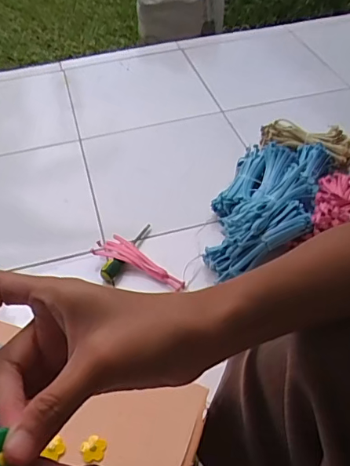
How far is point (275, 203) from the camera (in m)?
0.902
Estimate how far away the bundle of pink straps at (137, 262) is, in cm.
90.4
